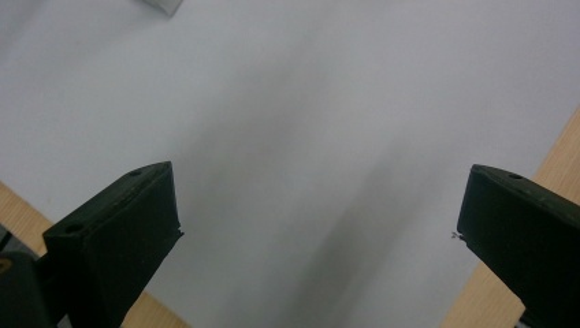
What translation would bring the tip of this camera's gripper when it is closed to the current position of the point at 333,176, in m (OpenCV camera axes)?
(0.013, -0.001, 0.041)

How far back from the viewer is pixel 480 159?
5.77 inches

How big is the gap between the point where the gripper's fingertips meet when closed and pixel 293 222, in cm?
4.6

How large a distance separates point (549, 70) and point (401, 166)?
88mm

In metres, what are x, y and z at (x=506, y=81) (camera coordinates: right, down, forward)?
(0.110, -0.042, 0.150)

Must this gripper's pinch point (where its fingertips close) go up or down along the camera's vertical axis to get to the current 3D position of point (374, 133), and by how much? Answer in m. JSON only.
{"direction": "up", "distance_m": 0.024}

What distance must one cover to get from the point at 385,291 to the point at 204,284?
91mm

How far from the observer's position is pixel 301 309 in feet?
0.482

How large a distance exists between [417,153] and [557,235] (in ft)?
0.297

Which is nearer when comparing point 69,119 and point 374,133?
point 374,133

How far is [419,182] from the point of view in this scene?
148 millimetres

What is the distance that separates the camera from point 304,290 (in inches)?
5.83

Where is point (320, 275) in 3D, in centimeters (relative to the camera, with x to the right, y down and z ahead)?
(1.5, 5.5, 14.8)

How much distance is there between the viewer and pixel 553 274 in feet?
0.211

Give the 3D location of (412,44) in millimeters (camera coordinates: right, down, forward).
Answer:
(65, -64, 158)

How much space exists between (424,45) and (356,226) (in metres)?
0.102

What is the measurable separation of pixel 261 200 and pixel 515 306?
127mm

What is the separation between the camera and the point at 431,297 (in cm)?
14.1

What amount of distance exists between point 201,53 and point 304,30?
0.201 ft

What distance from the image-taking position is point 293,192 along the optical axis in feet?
0.511

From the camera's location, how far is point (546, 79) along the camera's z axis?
5.80 inches

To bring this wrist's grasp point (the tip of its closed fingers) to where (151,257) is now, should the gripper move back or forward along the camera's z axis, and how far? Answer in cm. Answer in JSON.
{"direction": "back", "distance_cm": 3.5}

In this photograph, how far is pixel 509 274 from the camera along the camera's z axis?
76mm

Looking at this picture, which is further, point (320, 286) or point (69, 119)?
point (69, 119)

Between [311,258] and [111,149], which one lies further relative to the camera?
[111,149]
